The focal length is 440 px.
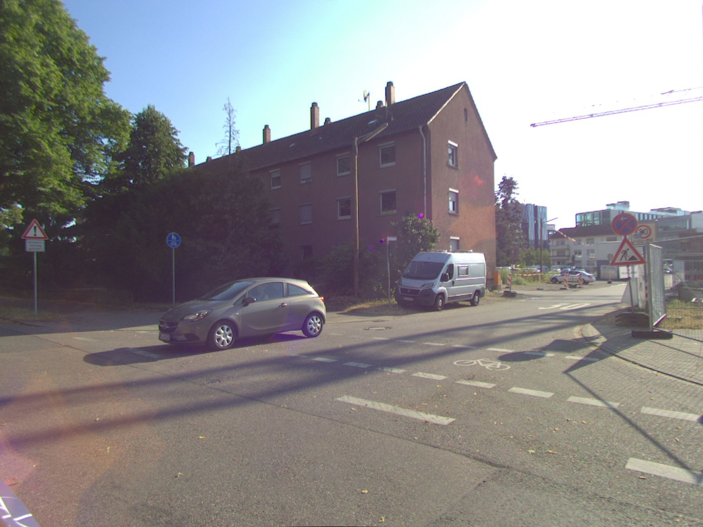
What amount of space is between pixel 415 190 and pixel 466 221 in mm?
4769

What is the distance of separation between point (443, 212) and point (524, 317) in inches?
434

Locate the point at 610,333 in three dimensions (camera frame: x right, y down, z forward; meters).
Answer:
(6.06, 1.58, 10.50)

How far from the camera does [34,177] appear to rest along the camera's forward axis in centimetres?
2161

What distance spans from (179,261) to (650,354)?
59.2 feet

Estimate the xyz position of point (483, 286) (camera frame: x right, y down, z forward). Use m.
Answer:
(6.37, 1.07, 21.42)

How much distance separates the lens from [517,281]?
44795 millimetres

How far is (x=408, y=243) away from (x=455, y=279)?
5.09m

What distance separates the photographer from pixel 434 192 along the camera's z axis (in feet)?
79.4

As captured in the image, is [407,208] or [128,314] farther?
[407,208]

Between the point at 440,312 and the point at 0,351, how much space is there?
1420cm

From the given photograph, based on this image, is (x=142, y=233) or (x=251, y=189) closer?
(x=142, y=233)

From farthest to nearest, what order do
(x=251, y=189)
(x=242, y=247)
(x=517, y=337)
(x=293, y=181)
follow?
(x=293, y=181), (x=251, y=189), (x=242, y=247), (x=517, y=337)

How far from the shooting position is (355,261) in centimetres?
1970

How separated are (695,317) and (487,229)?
17.0 metres

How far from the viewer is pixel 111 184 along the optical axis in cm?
2754

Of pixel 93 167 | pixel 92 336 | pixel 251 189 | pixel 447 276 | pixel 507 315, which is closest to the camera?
pixel 92 336

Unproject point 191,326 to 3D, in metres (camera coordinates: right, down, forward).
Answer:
(-3.13, 1.20, 8.46)

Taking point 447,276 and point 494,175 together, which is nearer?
point 447,276

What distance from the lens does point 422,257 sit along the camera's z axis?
19.9 meters

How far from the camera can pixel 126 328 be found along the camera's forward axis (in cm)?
1275

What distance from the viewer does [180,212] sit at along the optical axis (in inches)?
817

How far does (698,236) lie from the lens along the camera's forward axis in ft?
25.9
